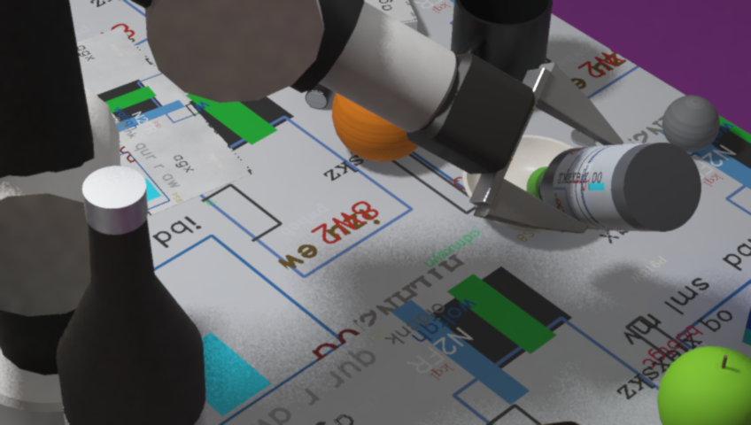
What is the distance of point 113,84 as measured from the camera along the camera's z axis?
136.7cm

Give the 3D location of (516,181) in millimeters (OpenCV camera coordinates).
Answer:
(104, -23, 1291)

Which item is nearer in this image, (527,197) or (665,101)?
(527,197)

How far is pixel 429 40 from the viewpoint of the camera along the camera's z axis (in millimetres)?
1045

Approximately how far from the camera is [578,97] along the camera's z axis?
1.09m

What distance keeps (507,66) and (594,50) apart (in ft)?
0.43

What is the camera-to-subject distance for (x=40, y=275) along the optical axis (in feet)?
3.34

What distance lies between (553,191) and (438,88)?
0.12 metres

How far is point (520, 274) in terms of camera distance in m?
1.23

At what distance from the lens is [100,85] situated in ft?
4.48

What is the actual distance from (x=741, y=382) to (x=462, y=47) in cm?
37.4

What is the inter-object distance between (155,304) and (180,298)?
0.33 meters

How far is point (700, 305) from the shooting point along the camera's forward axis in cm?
120.9

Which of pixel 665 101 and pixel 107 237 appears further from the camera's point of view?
pixel 665 101

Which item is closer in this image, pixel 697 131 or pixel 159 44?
pixel 159 44

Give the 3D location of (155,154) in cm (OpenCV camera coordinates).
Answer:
(-16.4, -4.3, 130.8)

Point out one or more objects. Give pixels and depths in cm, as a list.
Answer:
- ball (691, 123): 129.8 cm

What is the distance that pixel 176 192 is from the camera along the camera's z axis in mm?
1277
